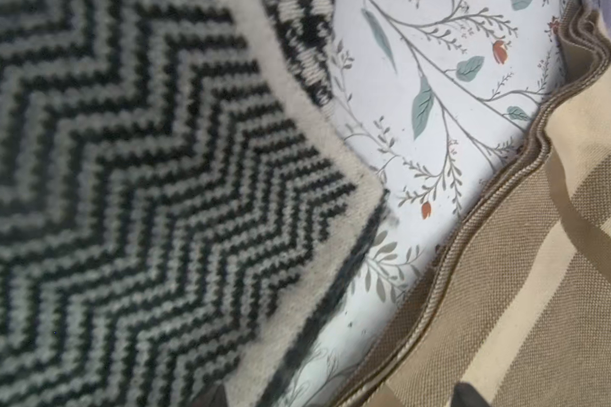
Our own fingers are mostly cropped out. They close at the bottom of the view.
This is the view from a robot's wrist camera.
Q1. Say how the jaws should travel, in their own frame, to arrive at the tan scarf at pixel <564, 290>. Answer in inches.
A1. It's 6.4in right, 3.3in down and 5.6in forward.

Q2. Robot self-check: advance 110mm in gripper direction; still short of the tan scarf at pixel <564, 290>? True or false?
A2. True

